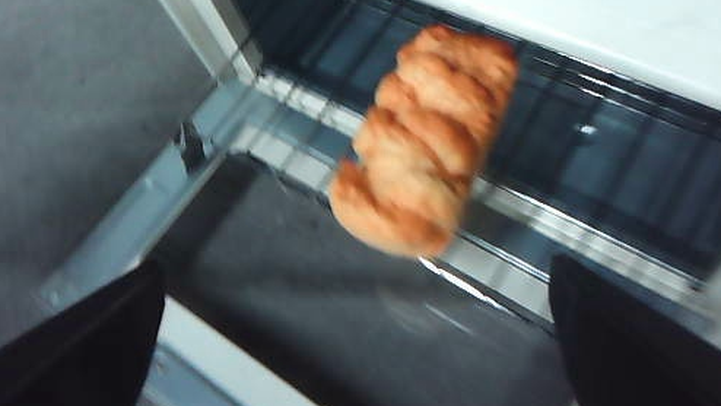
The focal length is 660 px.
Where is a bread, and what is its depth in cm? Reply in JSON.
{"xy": [426, 133], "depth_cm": 26.6}
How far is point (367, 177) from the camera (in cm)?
26.6
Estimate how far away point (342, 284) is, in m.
0.370
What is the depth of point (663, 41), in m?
0.173
